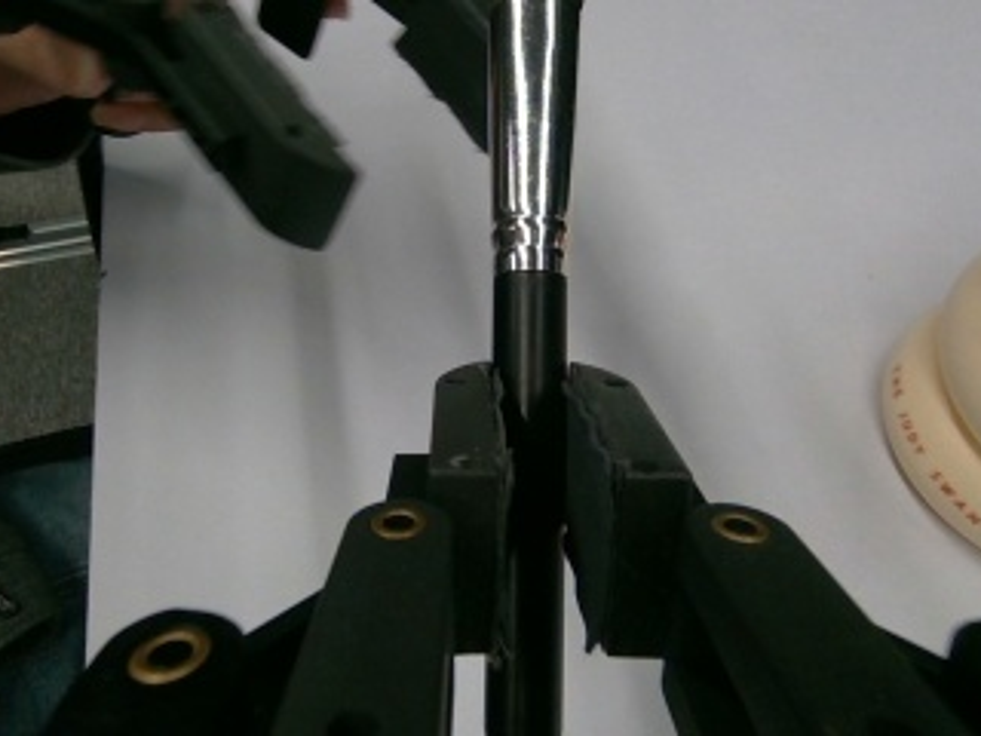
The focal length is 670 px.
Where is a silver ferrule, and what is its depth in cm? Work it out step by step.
Location: (538, 35)
Edge pixels: (492, 136), (571, 136)
Apparent span = 571 - 492 = 79 px
Physical span: about 1.1 cm
Depth = focal length * physical span / apparent span = 670 * 1.1 / 79 = 9.3 cm
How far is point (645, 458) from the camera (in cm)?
7.5
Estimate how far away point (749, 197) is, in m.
0.286
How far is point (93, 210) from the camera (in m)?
0.295
